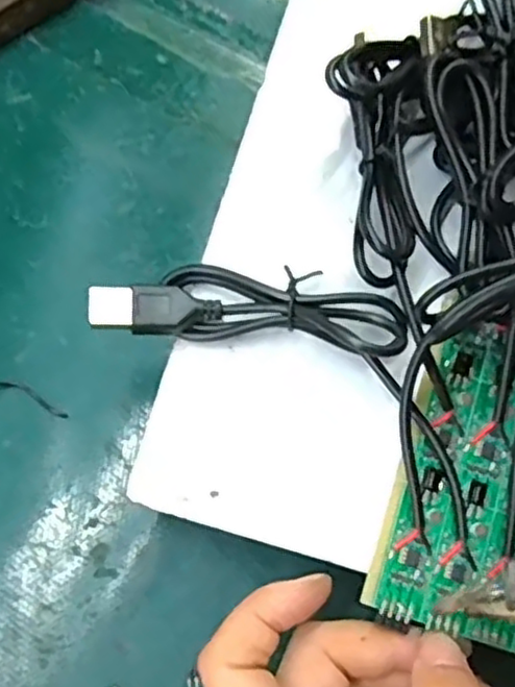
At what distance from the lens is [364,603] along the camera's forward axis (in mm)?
202

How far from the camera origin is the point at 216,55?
30.7 centimetres

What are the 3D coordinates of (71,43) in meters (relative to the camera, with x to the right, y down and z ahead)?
(-0.076, -0.120, 0.307)

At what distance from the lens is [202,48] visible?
30.8cm

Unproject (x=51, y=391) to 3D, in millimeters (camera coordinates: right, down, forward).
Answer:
(-75, 18, 259)

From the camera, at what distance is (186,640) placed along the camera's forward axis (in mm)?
228

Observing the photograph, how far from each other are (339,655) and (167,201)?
177 millimetres

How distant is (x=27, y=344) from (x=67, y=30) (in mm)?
134

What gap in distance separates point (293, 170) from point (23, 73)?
0.424 ft

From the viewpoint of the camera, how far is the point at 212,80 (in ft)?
0.991

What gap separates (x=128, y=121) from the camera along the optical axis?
0.970 ft

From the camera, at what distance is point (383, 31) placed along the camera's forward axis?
25.1 cm

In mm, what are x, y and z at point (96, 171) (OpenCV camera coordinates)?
(-63, -65, 288)

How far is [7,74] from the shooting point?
30.2 cm

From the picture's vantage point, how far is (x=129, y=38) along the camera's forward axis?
0.309 m

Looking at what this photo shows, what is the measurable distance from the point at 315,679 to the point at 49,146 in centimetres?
22.0
